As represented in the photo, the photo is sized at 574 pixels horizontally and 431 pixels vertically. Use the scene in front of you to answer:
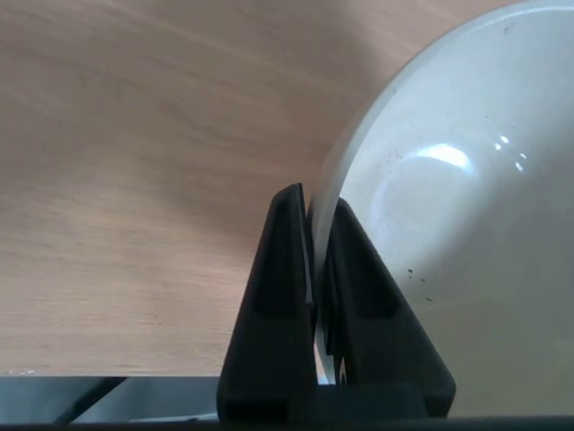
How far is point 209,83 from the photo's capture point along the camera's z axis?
0.164 meters

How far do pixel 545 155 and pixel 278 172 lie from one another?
11.5 cm

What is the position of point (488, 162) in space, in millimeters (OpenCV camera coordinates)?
(90, -24, 175)

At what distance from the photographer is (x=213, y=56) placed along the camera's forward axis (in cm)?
16.6

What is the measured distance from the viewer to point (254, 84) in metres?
0.174

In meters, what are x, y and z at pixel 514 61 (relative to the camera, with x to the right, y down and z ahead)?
(0.079, -0.053, 0.136)

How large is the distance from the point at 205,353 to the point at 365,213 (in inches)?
3.45

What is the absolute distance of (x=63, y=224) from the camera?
0.133 meters

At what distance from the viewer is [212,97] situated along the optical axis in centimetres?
16.4

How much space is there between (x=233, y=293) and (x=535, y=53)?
0.458 ft

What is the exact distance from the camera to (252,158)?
17.0cm

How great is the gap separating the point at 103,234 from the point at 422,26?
21.1cm

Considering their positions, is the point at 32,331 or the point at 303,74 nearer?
the point at 32,331

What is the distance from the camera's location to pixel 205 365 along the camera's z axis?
0.495 feet

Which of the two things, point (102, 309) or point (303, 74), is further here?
point (303, 74)

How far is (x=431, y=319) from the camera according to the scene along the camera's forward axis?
0.177 meters

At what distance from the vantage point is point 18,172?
12.8 cm

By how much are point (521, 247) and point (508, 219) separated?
14mm

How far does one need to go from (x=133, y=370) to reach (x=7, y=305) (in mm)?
47

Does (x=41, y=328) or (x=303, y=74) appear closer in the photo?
(x=41, y=328)

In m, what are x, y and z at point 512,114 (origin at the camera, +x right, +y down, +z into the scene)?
(0.091, -0.041, 0.158)
